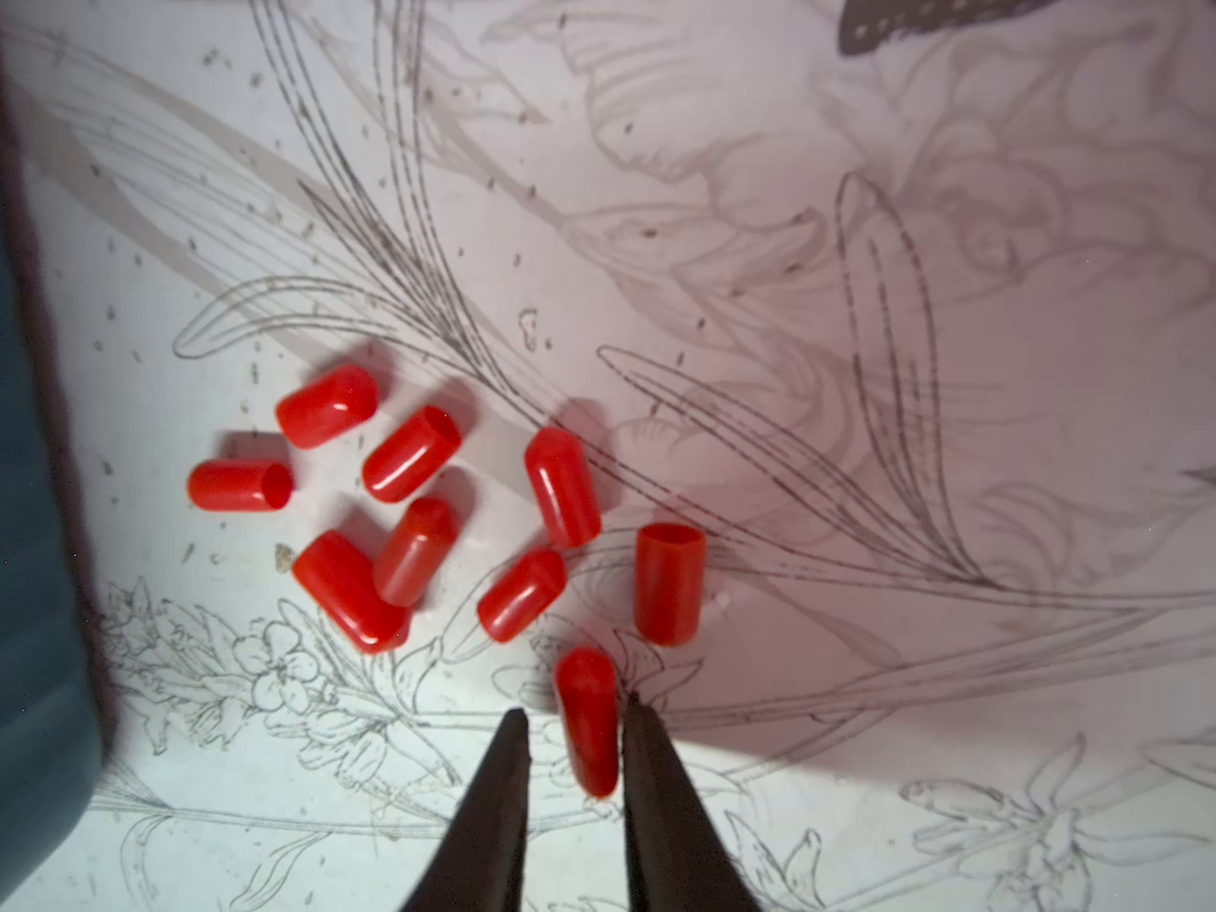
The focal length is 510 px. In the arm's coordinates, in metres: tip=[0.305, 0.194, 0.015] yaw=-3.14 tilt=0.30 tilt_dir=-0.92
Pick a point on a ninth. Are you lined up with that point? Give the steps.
Ninth: pixel (587, 723)
Going straight down, the gripper lands at: (580, 738)
Gap right in the image ≈ 0.001 m
Gap up in the image ≈ 0.003 m
Image right, in the arm's axes = (cos(yaw), sin(yaw)) = (cos(-3.14), sin(-3.14)) = (-1.000, -0.002)
Image up, in the arm's axes = (-sin(yaw), cos(yaw)) = (0.002, -1.000)
Move = gap right × image right + gap up × image up = 0.001 × (-1.000, -0.002) + 0.003 × (0.002, -1.000) = (-0.001, -0.003) m
New position = tip + move = (0.305, 0.194) + (-0.001, -0.003) = (0.304, 0.191) m
Length of the move = √((-0.001)² + (-0.003)²) = 0.003 m
Lined up (within 0.02 m)? 0.003 < 0.02, so yes
